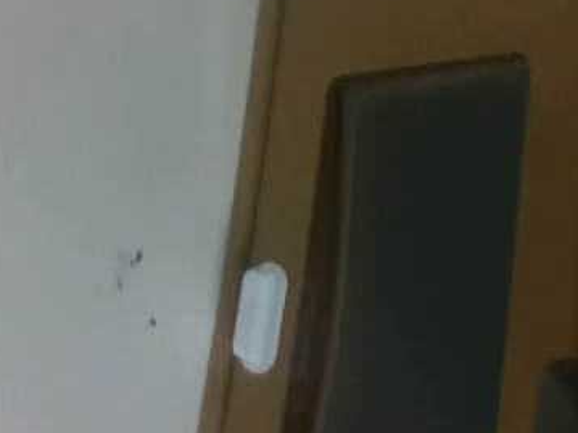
<question>Distance of pixel x=356, y=356 relative to pixel x=361, y=424? Use mm. A rough figure will do. Tell me briefly.</question>
<answer>23 mm</answer>
<question>Camera distance of pixel x=353, y=432? Use mm. A rough figure will do. Tell me briefly.</question>
<answer>Maybe 326 mm.</answer>
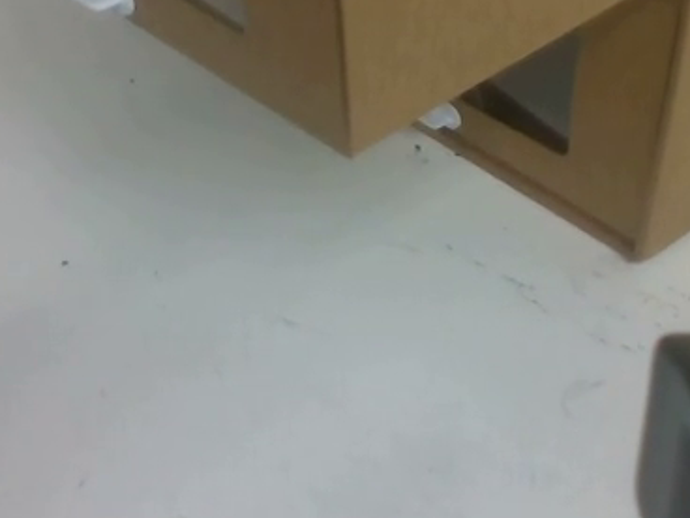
<question>Distance of pixel x=254, y=487 relative to pixel x=265, y=126? Use mm. A rough figure will do. Tell me briefly.</question>
<answer>250 mm</answer>
<question>Camera distance of pixel x=265, y=126? Use mm. A rough figure will do. Tell me briefly.</question>
<answer>Maybe 639 mm.</answer>
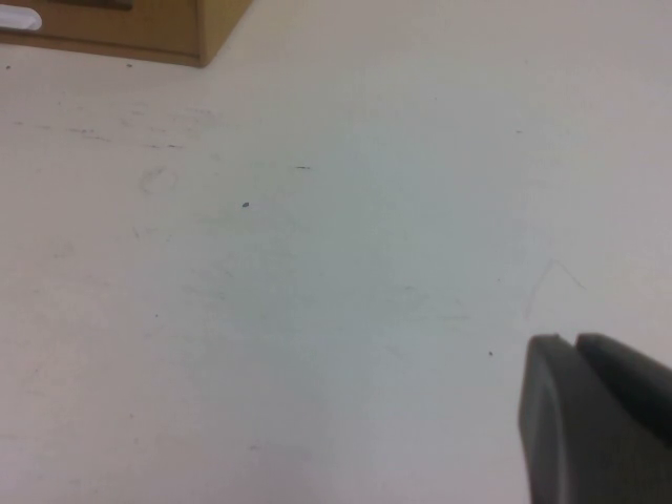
<question>Distance of pixel x=485, y=60 relative to pixel x=420, y=401? Use mm. A rough figure will do. Tell me briefly.</question>
<answer>321 mm</answer>
<question>Camera distance of pixel x=483, y=484? Use mm. A rough figure will do. Tell me briefly.</question>
<answer>Maybe 233 mm.</answer>
